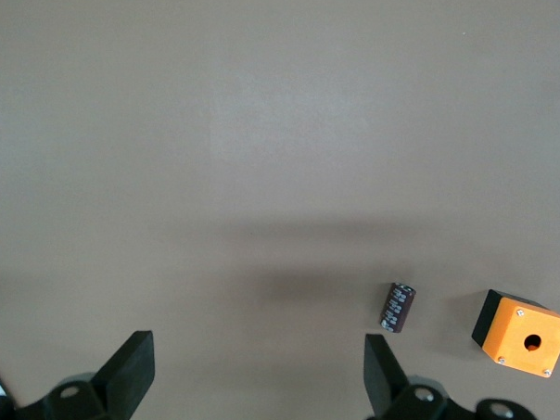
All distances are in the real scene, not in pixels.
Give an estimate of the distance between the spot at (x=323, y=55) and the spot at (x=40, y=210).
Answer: Straight-line distance, the spot at (x=323, y=55) to the spot at (x=40, y=210): 445 mm.
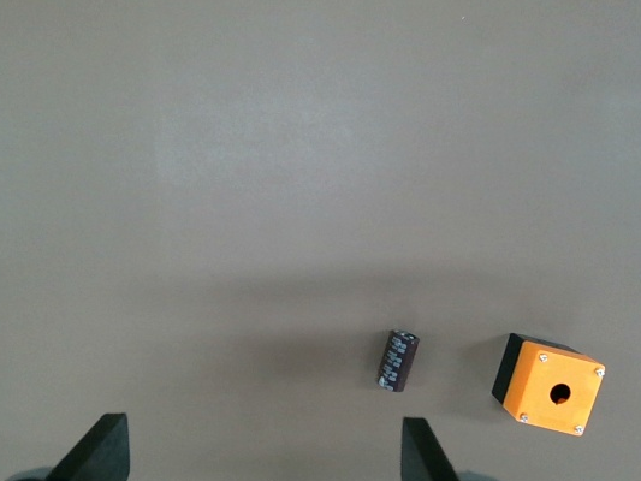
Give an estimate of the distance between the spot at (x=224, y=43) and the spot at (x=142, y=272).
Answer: Straight-line distance, the spot at (x=224, y=43) to the spot at (x=142, y=272): 257 mm.
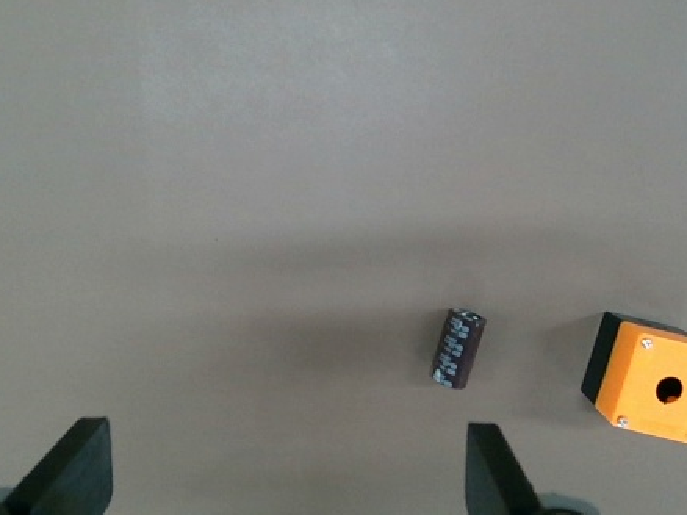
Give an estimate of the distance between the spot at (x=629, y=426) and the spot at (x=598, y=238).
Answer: Straight-line distance, the spot at (x=629, y=426) to the spot at (x=598, y=238): 151 mm.
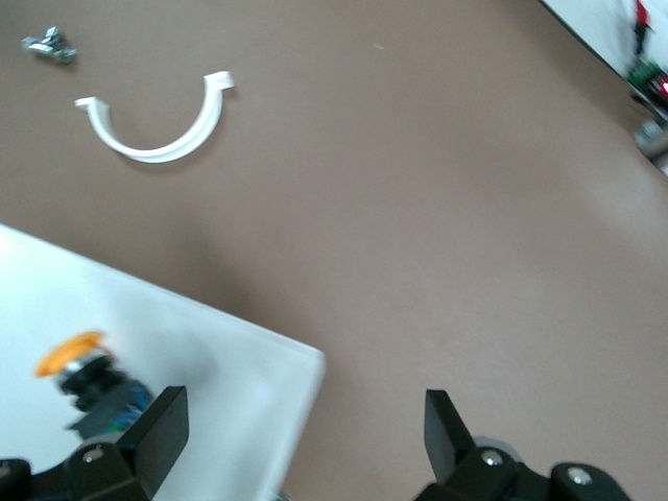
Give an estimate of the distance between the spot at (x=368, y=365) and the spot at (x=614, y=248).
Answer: Straight-line distance, the spot at (x=368, y=365) to the spot at (x=614, y=248): 308 mm.
